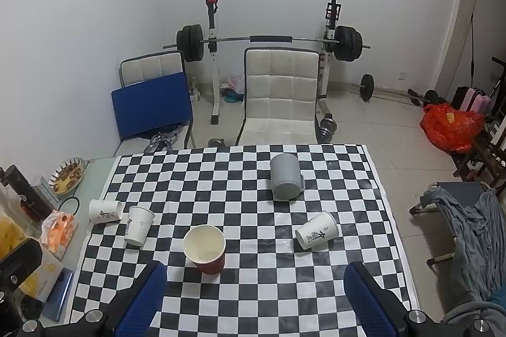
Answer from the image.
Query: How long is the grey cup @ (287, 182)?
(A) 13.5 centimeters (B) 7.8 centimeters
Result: (A)
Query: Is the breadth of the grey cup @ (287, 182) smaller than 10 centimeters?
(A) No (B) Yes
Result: (B)
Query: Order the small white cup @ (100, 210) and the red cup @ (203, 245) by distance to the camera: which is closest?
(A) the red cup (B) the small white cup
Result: (A)
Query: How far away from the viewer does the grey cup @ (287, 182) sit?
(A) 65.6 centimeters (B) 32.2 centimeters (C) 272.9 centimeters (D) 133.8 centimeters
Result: (A)
